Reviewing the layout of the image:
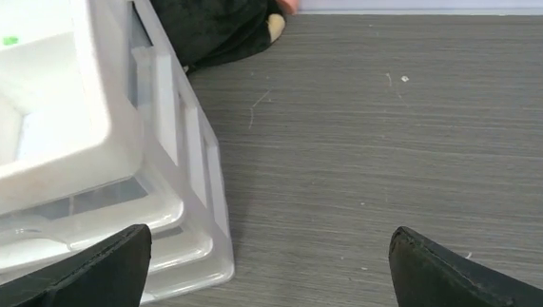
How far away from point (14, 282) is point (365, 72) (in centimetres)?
44.3

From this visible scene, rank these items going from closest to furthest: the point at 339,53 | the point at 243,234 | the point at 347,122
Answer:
the point at 243,234 → the point at 347,122 → the point at 339,53

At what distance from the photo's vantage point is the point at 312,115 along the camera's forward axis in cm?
45.9

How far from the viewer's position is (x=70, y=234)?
0.842 feet

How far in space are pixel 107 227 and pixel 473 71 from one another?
404mm

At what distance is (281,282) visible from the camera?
36.3cm

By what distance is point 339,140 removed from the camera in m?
0.435

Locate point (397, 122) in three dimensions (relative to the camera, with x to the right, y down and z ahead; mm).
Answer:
(133, -33, 436)

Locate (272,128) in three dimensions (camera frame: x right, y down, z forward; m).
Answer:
(0.001, -0.027, 0.459)

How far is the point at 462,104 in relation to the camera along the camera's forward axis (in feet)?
1.424

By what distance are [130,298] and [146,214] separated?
0.446 ft

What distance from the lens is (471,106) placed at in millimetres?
430

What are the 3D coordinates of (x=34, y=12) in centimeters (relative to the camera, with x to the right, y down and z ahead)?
(-17.6, -10.4, 31.3)

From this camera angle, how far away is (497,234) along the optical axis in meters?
0.354

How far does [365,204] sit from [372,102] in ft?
0.410

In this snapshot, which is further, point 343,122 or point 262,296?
point 343,122

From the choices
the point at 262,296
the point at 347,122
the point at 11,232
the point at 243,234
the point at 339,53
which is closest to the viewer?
the point at 11,232

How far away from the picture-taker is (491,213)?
365 millimetres

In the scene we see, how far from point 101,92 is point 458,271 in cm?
16.5

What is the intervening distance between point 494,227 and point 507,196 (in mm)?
35

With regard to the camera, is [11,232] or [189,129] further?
[189,129]

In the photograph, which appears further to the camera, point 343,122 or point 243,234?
point 343,122

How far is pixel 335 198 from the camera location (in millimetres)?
400
